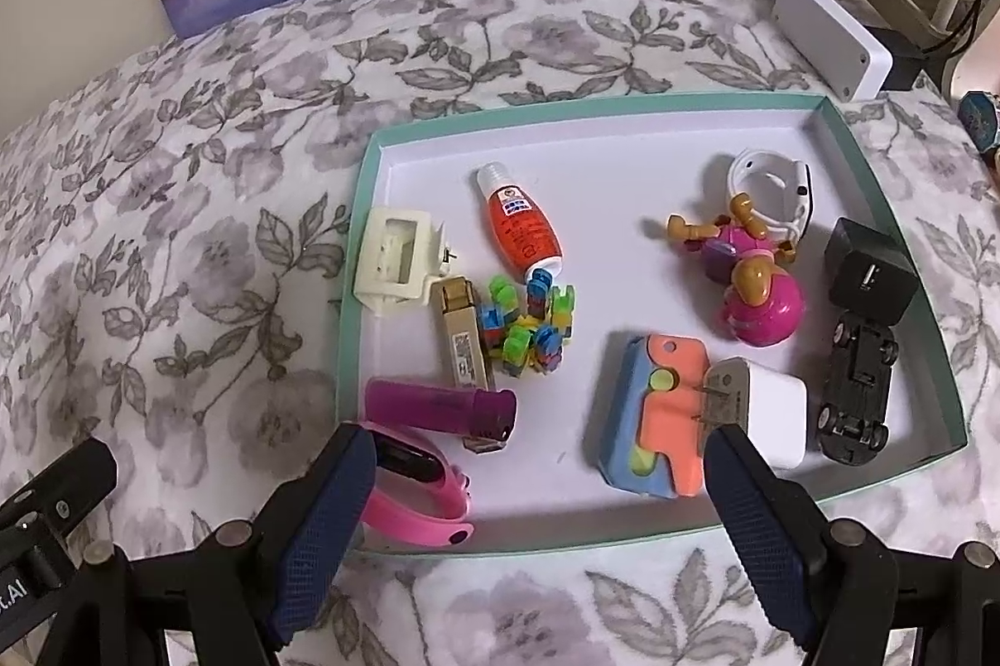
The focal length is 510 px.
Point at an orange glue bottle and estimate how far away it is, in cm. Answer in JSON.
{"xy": [520, 229], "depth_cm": 24.8}
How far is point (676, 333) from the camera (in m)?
0.239
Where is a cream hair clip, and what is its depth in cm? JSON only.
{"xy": [396, 266], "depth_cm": 24.1}
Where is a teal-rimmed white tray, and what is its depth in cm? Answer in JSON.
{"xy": [365, 175], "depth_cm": 26.9}
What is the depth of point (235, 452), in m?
0.230
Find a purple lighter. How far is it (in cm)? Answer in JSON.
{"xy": [439, 407], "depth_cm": 20.3}
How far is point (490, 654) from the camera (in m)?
0.181
